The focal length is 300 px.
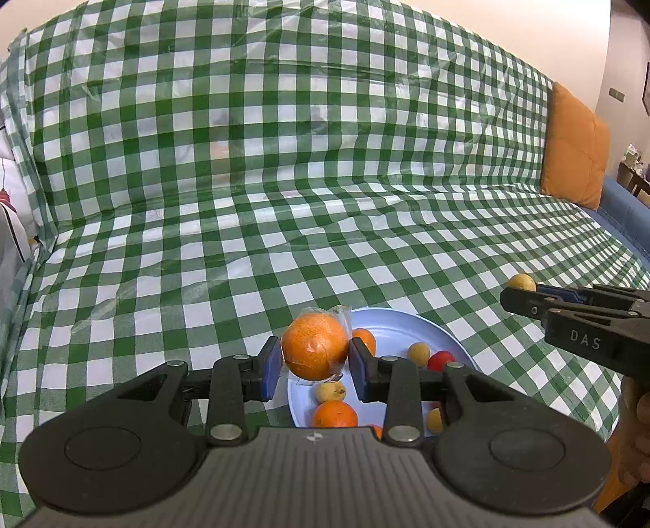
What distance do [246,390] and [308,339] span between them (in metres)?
0.05

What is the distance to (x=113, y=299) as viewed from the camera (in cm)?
31.9

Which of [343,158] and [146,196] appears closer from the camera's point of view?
[146,196]

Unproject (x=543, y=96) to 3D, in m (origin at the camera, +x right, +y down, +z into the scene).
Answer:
(0.789, -0.608, 0.693)

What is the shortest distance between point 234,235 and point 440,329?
318 mm

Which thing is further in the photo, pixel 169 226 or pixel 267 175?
pixel 267 175

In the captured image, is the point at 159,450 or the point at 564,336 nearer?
the point at 159,450

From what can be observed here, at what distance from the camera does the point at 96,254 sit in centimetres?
37.5

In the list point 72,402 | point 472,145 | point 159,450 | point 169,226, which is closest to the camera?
point 159,450

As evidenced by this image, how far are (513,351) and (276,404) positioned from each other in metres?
0.31

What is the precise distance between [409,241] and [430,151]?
0.30 metres

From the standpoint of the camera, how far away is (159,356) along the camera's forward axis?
0.28m

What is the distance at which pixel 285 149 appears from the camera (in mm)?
524

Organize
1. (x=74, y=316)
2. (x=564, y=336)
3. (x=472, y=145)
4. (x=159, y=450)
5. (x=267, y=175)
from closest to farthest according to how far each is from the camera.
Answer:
(x=159, y=450)
(x=564, y=336)
(x=74, y=316)
(x=267, y=175)
(x=472, y=145)

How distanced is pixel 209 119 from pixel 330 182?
0.27m

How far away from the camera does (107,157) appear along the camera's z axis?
0.39m

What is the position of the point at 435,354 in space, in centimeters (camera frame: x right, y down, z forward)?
(12.8, 9.0, 30.0)

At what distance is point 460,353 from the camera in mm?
302

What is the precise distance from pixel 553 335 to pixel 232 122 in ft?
1.72

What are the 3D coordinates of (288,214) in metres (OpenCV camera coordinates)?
(-0.048, -0.094, 0.496)

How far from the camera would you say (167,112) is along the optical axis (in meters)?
0.40

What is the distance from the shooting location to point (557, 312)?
5.09 inches

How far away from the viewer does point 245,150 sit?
1.630ft
